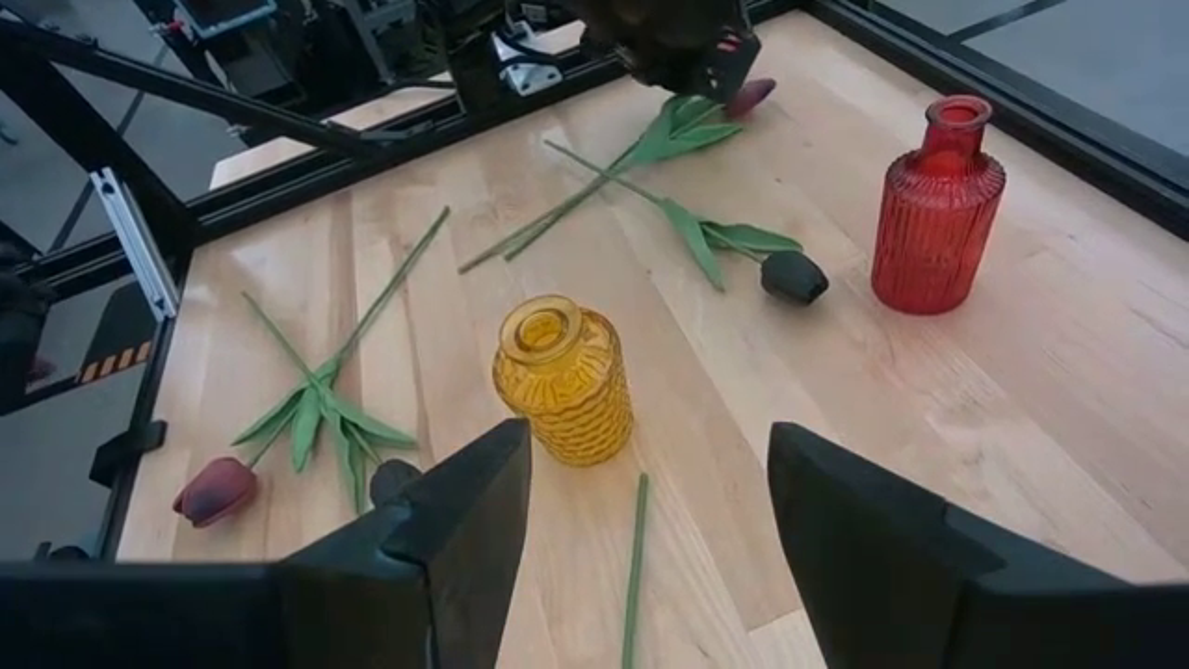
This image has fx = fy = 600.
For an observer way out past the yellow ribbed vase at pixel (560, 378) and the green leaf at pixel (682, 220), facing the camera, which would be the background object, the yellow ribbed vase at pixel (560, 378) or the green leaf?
the yellow ribbed vase
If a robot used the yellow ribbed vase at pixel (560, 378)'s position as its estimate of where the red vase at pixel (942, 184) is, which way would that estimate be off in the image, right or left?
left
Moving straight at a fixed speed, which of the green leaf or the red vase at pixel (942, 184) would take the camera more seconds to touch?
the green leaf
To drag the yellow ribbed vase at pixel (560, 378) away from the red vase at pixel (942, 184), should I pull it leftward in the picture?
yes
